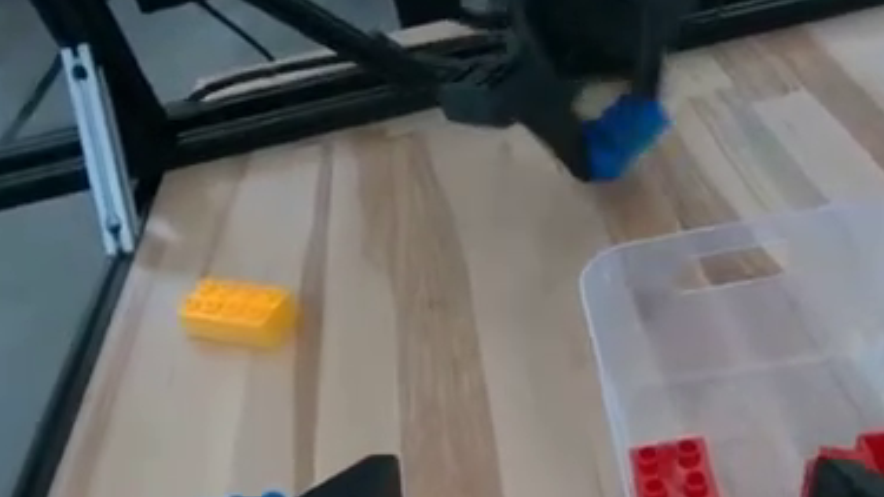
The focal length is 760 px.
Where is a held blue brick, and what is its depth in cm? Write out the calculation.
Location: (623, 133)
Edge pixels: (587, 164), (652, 99)
Size in pixels = √((652 - 587)² + (164 - 99)²) = 92 px
Real size ≈ 5.4 cm
Distance = focal length · real size / size in pixels = 760 · 5.4 / 92 = 44.6 cm
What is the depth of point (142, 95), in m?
0.581
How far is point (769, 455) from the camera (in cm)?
33.5
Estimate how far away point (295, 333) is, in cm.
44.7
